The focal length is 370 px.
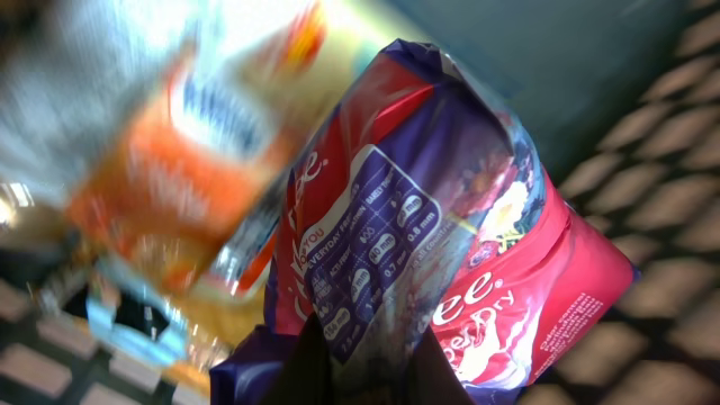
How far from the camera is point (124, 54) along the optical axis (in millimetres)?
132

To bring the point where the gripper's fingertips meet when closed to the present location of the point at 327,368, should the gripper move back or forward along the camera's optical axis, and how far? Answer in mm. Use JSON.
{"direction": "back", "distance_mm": 29}

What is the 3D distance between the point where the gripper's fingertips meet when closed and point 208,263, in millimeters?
97

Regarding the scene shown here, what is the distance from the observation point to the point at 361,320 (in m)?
0.073

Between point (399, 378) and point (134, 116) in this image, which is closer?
point (399, 378)

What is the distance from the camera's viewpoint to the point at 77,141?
0.443ft

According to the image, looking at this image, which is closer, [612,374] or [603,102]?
[612,374]

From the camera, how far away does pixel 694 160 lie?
16.1 centimetres

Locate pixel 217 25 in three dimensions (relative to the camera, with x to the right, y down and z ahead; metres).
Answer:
(-0.055, -0.068, 0.139)

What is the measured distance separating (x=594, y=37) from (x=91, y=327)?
291 mm

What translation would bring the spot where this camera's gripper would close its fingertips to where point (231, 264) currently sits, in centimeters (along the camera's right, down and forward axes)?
(-5.9, -0.6, 7.1)

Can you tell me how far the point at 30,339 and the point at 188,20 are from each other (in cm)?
14.6

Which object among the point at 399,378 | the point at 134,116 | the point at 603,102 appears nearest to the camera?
the point at 399,378

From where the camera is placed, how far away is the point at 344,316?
0.247 ft

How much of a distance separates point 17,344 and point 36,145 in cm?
8.3

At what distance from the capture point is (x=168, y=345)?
16.4 centimetres

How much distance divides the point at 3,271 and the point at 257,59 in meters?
0.147

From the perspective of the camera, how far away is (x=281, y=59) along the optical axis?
0.148 metres

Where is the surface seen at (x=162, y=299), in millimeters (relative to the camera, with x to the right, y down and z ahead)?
(-88, 42, 160)

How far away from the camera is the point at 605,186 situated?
186 millimetres

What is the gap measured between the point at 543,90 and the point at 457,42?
0.057 metres

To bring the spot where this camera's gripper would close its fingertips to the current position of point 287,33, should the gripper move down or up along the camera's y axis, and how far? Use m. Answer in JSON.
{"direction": "up", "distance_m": 0.102}

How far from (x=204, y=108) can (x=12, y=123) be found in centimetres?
6.2

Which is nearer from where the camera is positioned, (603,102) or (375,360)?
(375,360)

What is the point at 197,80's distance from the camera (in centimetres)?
14.4

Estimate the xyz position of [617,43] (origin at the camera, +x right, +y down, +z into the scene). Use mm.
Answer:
(141, -89, 200)

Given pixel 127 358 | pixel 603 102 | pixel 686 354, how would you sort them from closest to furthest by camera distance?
pixel 686 354, pixel 127 358, pixel 603 102
